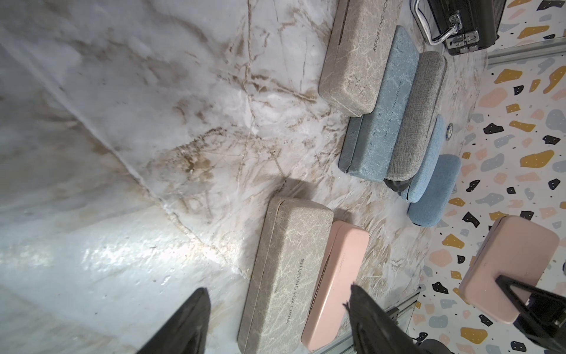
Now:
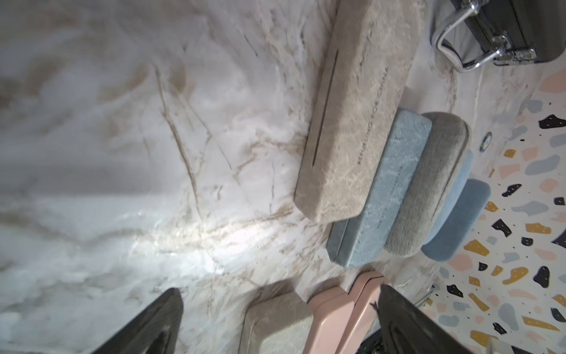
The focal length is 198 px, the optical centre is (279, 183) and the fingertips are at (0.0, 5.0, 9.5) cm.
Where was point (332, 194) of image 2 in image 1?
[356, 65]
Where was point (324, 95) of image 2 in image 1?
out of view
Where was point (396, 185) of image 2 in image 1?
[397, 99]
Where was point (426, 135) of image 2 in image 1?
[416, 64]
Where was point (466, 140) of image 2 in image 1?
[446, 67]
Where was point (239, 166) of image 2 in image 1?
[283, 23]
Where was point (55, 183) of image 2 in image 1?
out of view
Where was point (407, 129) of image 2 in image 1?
[404, 45]
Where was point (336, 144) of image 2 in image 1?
[362, 15]
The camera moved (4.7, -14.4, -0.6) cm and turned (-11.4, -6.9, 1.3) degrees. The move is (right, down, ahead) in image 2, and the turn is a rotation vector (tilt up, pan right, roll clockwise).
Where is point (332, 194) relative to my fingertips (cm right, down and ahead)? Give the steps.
Match in image 1: (356, 65)
Lens distortion: small
Corrected for the turn = (356, 65) rotated by (11.4, 6.9, -1.3) degrees = (397, -10)
Disparity in y = -10 - 194 = -204 px
Pixels from centre = -10 - 183 = -193 px
Depth = (focal length × move down - pixels from centre × move ahead) / disparity = (198 × (-14.4) - (-193) × (-0.6)) / (-204) = (-2851.2 - 115.8) / (-204) = -2967 / (-204) = 14.5 cm
Right of the camera = (x - centre x) × depth / focal length = (332 - 279) × 14.5 / 198 = 3.9 cm
Down from the camera = (y - centre y) × depth / focal length = (194 - 183) × 14.5 / 198 = 0.8 cm
From the fingertips = (right, down, depth) - fingertips = (3.9, 0.8, 14.5) - (0.0, 5.0, 9.5) = (3.9, -4.2, 5.0) cm
Would the fingertips close on that exact spot? no
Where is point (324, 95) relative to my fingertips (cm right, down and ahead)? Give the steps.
Match in image 1: out of view, so can't triangulate
Depth by eye ≈ 14.4 cm
Right of the camera ≈ 3.3 cm
Down from the camera ≈ -6.0 cm
From the fingertips = (right, down, depth) - fingertips = (3.3, -6.0, 14.4) - (0.0, 5.0, 9.5) = (3.3, -11.0, 4.9) cm
Would the fingertips close on that exact spot? no
